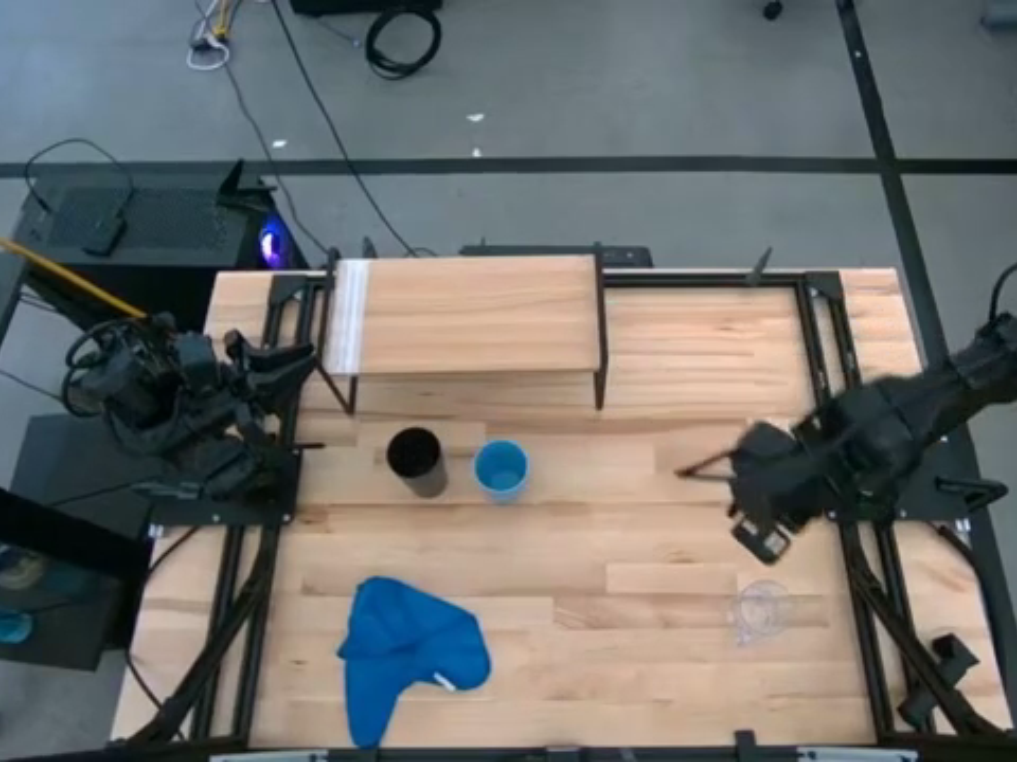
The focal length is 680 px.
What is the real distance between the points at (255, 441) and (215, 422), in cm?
7.7
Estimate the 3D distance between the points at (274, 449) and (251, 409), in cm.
5.2
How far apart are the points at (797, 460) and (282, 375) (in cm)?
54.6
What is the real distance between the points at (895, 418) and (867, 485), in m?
0.064
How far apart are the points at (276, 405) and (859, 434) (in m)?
0.595
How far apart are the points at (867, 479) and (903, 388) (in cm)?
8.7
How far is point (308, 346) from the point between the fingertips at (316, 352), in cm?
1.4
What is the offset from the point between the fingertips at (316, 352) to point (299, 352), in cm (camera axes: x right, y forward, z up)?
-2.1, 0.5, 0.0
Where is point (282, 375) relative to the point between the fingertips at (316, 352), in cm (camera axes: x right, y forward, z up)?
-2.7, -3.0, -2.7
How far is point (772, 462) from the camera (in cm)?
62.8
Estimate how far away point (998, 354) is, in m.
0.619
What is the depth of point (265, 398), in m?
0.731
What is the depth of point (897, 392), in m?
0.589
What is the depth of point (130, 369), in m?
0.697
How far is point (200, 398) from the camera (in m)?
0.729
